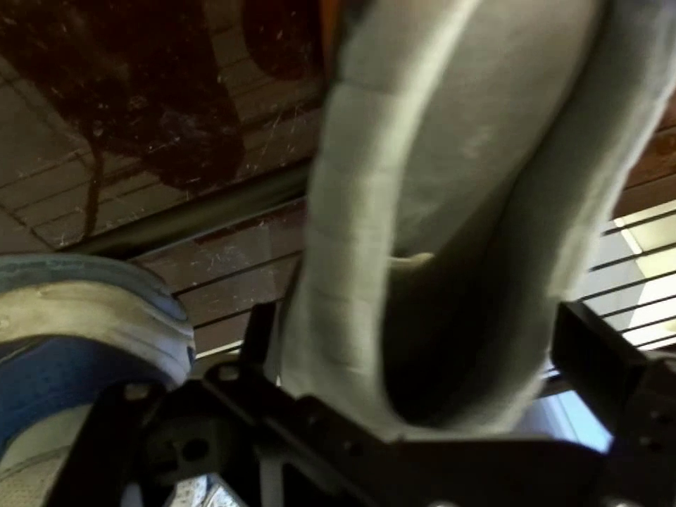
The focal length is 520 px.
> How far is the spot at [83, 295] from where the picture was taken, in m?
0.181
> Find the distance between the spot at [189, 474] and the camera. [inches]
4.4
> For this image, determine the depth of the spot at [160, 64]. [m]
0.298
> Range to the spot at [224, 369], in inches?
4.5
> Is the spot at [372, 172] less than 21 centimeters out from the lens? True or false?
true
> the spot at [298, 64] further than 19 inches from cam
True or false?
false
